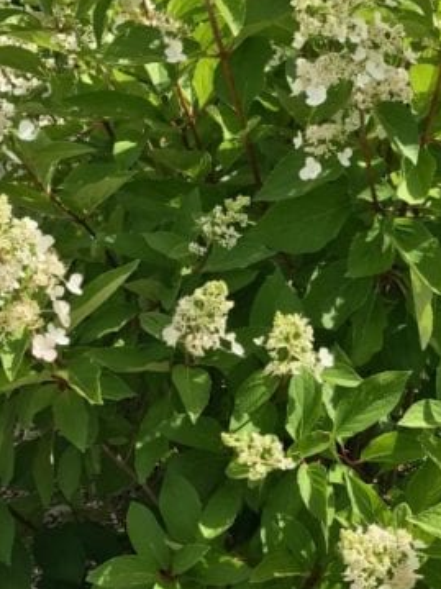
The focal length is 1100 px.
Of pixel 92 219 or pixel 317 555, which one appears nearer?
pixel 317 555

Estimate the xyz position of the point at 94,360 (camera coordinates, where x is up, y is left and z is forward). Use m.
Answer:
(-0.12, 0.22, 1.95)

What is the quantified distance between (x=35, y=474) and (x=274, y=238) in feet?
2.45

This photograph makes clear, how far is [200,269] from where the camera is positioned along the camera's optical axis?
206cm

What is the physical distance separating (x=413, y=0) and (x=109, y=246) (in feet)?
2.55

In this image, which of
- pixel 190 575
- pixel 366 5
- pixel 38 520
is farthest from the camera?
pixel 38 520

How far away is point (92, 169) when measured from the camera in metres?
2.20

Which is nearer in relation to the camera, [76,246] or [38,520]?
[76,246]

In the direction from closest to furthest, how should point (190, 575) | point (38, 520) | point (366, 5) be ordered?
point (366, 5) → point (190, 575) → point (38, 520)

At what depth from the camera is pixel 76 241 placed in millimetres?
2229

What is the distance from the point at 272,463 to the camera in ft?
5.62

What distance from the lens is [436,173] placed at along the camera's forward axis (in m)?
2.00

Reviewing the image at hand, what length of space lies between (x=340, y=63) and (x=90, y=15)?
73 cm

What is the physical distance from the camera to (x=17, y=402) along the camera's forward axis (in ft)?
6.78

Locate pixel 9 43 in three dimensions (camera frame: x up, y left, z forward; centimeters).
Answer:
(57, 48, 255)

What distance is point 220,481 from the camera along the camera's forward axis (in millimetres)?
2180

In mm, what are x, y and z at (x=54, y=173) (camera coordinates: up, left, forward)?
(269, 366, 2489)

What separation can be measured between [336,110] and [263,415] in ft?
1.80

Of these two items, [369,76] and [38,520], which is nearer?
[369,76]

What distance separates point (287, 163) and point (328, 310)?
298mm

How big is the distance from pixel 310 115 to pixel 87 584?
1.53 m

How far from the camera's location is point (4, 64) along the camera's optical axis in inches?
87.2

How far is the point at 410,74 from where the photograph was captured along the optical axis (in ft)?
6.12
